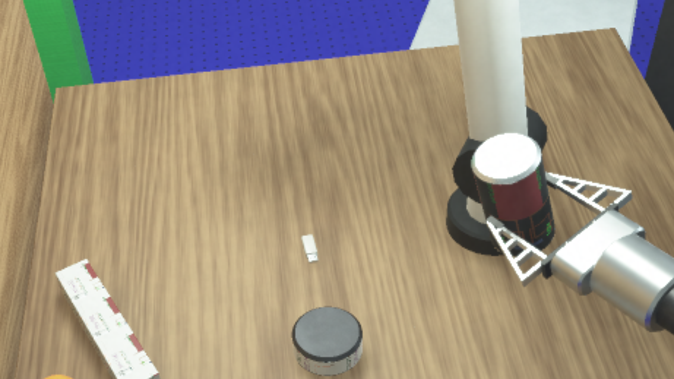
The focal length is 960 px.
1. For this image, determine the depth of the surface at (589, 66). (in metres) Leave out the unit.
1.57
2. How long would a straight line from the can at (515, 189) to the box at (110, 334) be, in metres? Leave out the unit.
0.52
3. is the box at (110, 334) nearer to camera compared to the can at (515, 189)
Nope.
